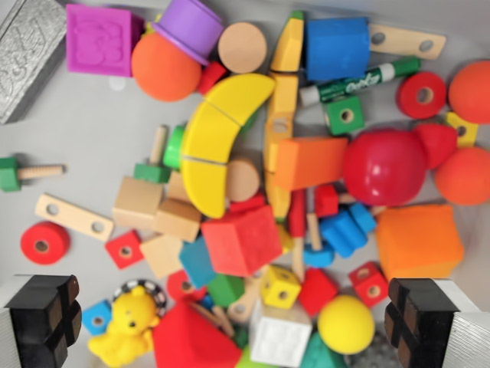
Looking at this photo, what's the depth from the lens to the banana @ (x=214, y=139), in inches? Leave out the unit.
13.8
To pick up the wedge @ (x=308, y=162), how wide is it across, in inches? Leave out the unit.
1.9
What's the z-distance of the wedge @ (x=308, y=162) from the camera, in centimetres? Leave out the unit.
36.8
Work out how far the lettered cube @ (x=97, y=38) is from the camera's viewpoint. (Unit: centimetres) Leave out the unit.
34.0
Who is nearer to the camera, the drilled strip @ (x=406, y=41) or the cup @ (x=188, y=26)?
cup
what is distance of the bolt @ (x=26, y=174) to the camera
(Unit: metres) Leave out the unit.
0.406
